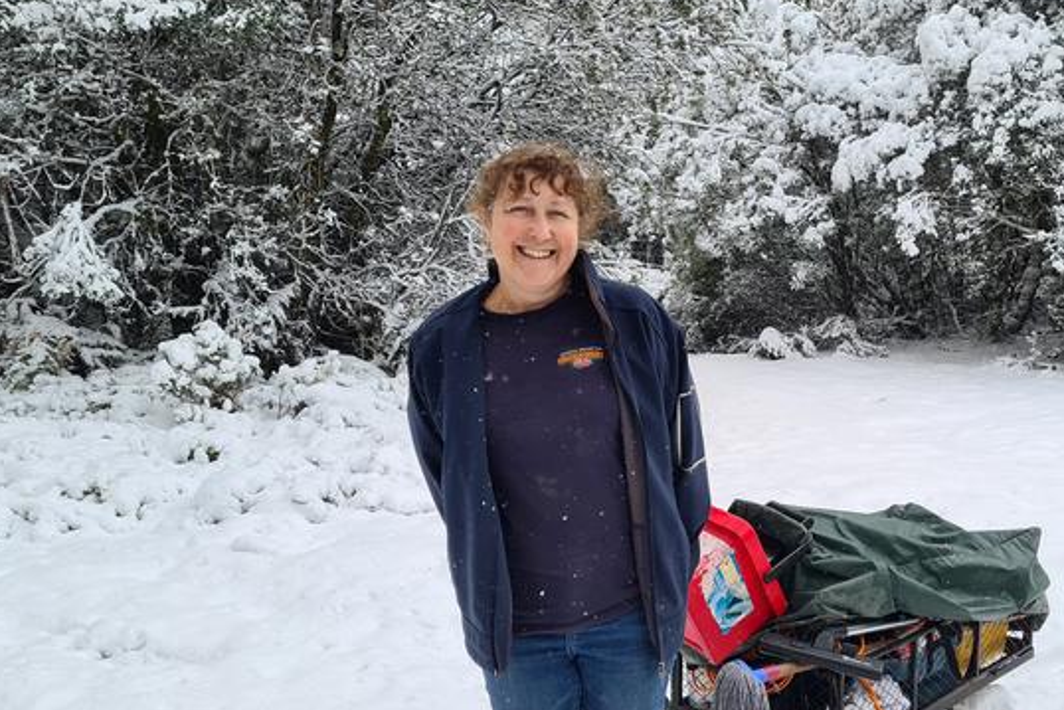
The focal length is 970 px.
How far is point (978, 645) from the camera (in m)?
3.361
